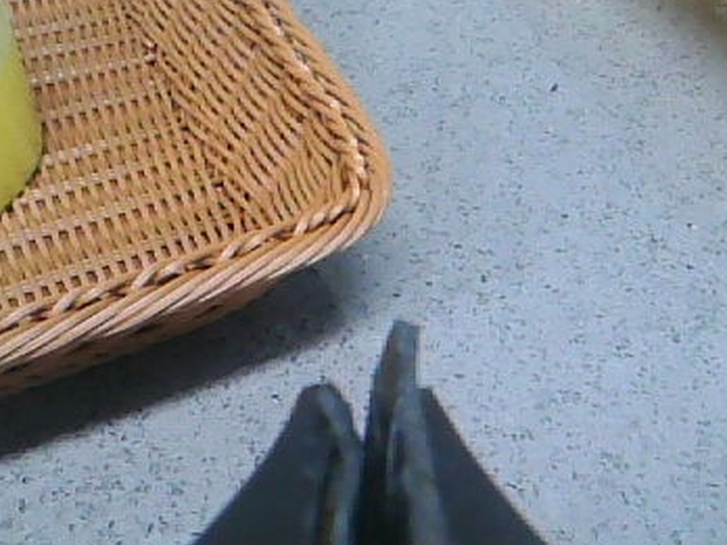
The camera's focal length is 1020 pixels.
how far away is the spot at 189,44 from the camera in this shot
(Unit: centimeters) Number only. 40.1
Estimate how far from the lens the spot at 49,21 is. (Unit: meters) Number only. 0.441
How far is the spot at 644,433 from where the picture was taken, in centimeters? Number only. 32.9
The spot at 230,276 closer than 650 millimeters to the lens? Yes.
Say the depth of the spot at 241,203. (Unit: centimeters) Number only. 37.0
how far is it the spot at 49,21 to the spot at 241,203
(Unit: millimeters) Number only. 142
